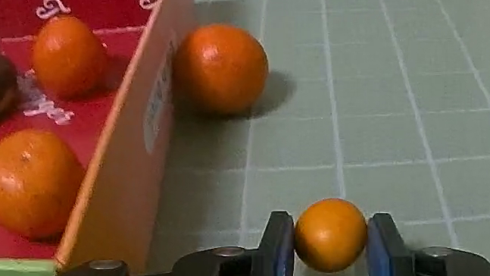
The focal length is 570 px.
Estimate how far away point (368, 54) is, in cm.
29.9
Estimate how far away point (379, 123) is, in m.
0.250
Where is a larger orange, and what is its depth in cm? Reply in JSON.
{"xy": [220, 68], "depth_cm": 23.3}
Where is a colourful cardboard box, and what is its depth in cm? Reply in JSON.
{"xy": [120, 174], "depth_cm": 15.7}
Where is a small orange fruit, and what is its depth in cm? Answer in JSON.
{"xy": [330, 235], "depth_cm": 13.8}
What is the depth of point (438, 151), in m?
0.233
